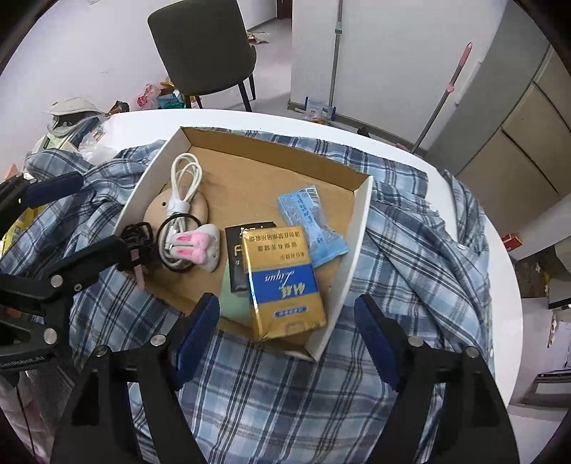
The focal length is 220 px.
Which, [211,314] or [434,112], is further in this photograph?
[434,112]

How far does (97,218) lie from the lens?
0.698 ft

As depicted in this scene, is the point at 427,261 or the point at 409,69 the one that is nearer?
the point at 427,261

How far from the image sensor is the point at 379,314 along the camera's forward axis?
91mm

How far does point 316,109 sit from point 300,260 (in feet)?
4.481

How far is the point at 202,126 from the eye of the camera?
11.64 inches

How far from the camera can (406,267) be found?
0.204m

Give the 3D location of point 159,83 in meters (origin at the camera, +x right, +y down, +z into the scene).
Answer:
(-1.017, -1.260, 1.235)

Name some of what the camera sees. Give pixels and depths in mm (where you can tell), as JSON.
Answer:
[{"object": "shallow cardboard box", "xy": [357, 232], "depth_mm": 196}, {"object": "dark chair", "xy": [203, 46]}, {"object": "black pack", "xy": [237, 246]}, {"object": "blue plaid shirt", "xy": [285, 410], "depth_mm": 172}, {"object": "blue tissue packet", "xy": [310, 217], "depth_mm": 199}]

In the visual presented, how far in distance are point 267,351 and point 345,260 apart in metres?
0.116

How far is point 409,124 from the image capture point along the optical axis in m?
1.036

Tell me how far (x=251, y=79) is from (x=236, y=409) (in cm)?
170.5

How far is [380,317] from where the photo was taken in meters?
0.090

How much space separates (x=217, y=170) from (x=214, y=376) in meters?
0.235

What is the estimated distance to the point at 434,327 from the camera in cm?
19.0

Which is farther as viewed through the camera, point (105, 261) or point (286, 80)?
point (286, 80)

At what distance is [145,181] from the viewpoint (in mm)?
215

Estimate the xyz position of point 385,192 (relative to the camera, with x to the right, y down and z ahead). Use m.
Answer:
(0.125, -0.057, 0.247)
